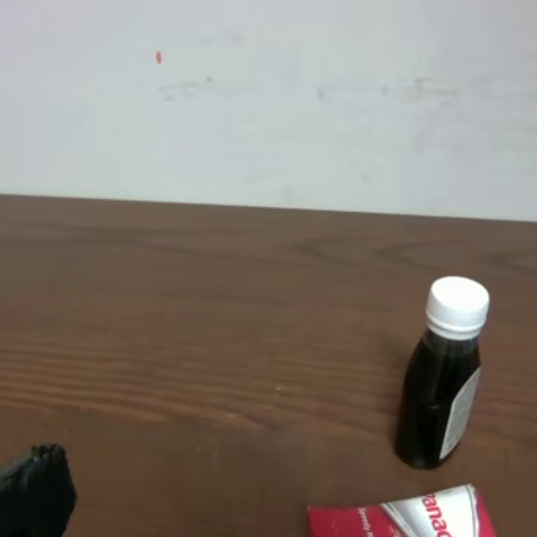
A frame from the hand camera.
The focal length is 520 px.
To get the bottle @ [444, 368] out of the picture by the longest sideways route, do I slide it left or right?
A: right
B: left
B

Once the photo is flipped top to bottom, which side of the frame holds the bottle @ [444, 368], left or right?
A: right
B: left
A

